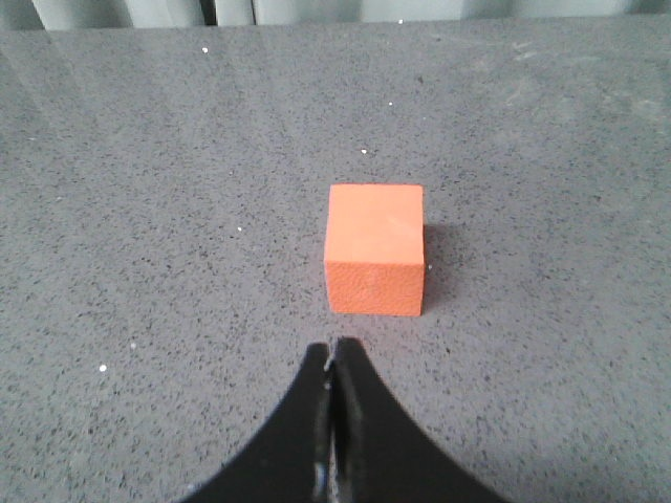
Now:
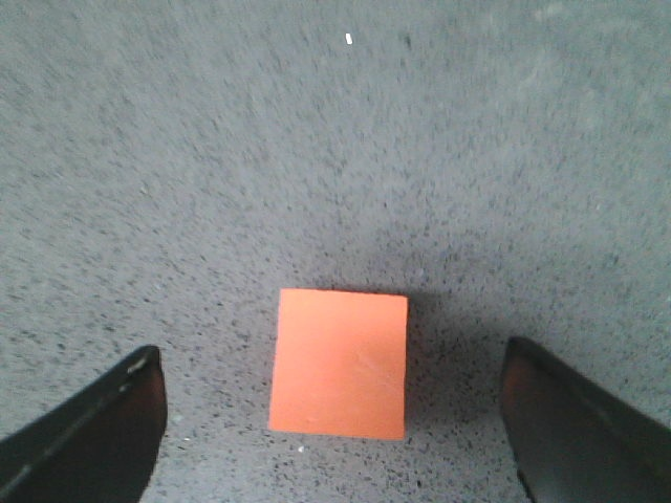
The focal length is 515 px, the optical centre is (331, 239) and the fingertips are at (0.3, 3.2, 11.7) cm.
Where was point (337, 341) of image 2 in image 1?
[372, 210]
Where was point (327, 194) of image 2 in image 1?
[365, 169]
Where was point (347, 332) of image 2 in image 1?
[379, 205]
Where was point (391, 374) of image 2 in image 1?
[412, 227]
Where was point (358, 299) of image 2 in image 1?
[386, 187]
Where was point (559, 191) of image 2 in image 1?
[546, 158]
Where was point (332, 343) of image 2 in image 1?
[369, 211]
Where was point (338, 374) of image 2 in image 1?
[373, 228]
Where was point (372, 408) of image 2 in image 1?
[399, 246]
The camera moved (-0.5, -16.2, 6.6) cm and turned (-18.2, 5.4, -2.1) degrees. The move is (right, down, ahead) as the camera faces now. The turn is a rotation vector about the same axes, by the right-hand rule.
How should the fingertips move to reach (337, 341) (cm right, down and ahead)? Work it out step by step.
Match in image 1: (372, 210)
Lens distortion: small
Corrected for the turn = (372, 210) rotated by (18.2, -5.4, 2.1) degrees = (328, 38)
Shift in y = 38 − 341 = -303 px
Pixels from centre = 38 − 239 = -201 px
Depth = (focal length × move down − pixels from centre × move ahead) / shift = (515 × (-16.2) − (-201) × 6.6) / (-303) = (-8343 − (-1326.6)) / (-303) = -7016.4 / (-303) = 23.2 cm
Right of the camera = (x − centre x) × depth / focal length = (337 − 331) × 23.2 / 515 = 0.3 cm
Down from the camera = (y − centre y) × depth / focal length = (341 − 239) × 23.2 / 515 = 4.6 cm
Offset = (right, down, depth) − fingertips = (0.3, 4.6, 23.2) − (0.3, 3.2, 11.7) = (0.0, 1.4, 11.5) cm
Would the fingertips close on that exact spot? no
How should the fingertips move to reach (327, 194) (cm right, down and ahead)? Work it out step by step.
Match in image 1: (365, 169)
Lens distortion: small
Corrected for the turn = (365, 169) rotated by (18.2, -5.4, 2.1) degrees = (323, -11)
Shift in y = -11 − 194 = -205 px
Pixels from centre = -11 − 239 = -250 px
Depth = (focal length × move down − pixels from centre × move ahead) / shift = (515 × (-16.2) − (-250) × 6.6) / (-205) = (-8343 − (-1650)) / (-205) = -6693 / (-205) = 32.6 cm
Right of the camera = (x − centre x) × depth / focal length = (327 − 331) × 32.6 / 515 = -0.3 cm
Down from the camera = (y − centre y) × depth / focal length = (194 − 239) × 32.6 / 515 = -2.8 cm
Offset = (right, down, depth) − fingertips = (-0.3, -2.8, 32.6) − (0.3, 3.2, 11.7) = (-0.6, -6.0, 20.9) cm
Would the fingertips close on that exact spot? no
